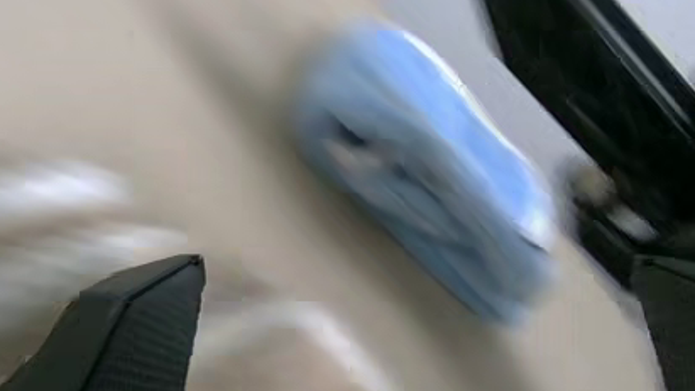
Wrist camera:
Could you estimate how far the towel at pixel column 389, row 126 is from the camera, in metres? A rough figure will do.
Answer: 0.29 metres
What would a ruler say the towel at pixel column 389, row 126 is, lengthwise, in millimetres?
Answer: 151 millimetres
